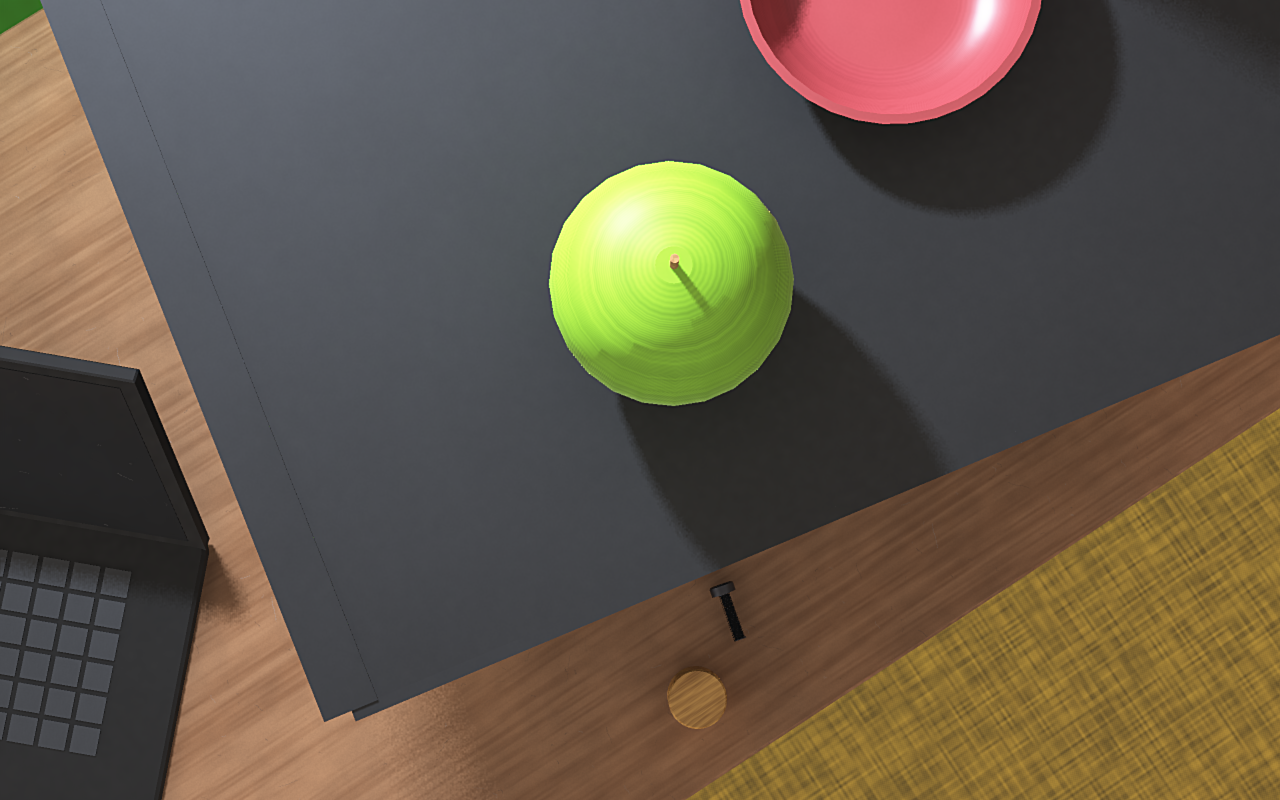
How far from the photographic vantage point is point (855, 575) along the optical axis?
3.277 feet

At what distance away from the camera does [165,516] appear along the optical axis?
0.949 m

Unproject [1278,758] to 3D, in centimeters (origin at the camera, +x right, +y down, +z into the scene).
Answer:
(63.0, 35.4, 161.2)

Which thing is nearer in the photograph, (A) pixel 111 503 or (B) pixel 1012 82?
(B) pixel 1012 82

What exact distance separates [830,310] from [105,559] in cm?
62.2

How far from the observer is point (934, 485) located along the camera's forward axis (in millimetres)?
1004

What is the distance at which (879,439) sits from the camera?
20.02 inches

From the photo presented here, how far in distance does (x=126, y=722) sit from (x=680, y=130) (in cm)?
62.7

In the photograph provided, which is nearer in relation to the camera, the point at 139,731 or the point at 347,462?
the point at 347,462

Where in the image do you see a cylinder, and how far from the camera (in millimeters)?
(696, 697), 965 millimeters

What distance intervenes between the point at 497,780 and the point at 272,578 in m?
0.515

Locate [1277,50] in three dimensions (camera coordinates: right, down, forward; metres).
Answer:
(0.203, -0.111, 0.520)

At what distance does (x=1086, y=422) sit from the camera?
3.305 ft

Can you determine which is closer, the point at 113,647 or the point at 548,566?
the point at 548,566

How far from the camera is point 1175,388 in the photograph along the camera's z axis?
101.0 cm

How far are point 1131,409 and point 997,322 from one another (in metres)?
0.533

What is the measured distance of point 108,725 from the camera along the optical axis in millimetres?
978

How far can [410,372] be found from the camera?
510 mm
